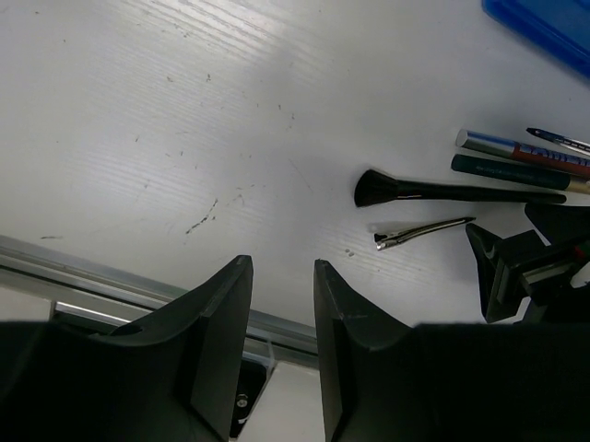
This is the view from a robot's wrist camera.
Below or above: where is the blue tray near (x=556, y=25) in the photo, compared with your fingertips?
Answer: above
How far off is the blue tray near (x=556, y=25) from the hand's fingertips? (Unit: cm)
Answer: 23.4
